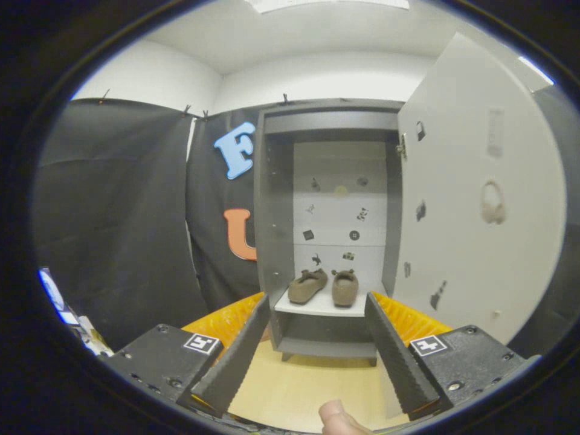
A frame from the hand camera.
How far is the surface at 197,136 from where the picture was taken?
111cm.
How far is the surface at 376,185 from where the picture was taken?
67cm.
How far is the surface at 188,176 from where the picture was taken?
109cm.
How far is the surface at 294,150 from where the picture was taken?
75cm.
